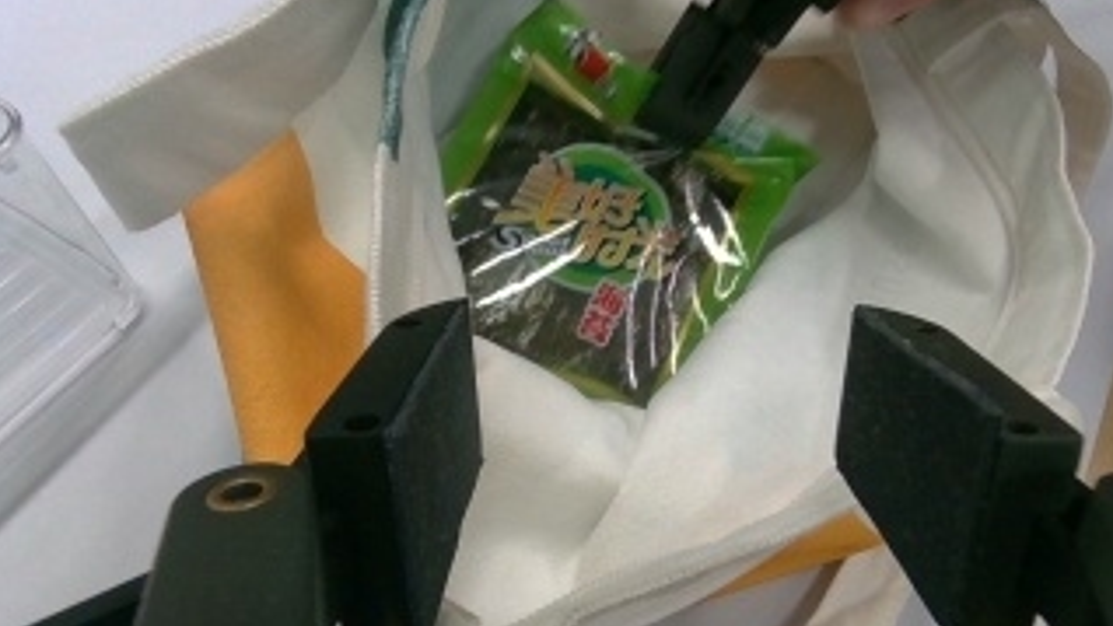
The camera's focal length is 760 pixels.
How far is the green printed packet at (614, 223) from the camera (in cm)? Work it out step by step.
Physical size ≈ 10.7 cm
Opposite edges: (455, 129), (734, 295)
Size in the image = √((734 − 455)² + (295 − 129)²) = 325 px
Depth = focal length × physical size / size in the image = 760 × 10.7 / 325 = 25.0 cm
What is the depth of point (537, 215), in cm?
24.4
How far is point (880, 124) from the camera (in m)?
0.253
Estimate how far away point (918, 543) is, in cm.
9.2
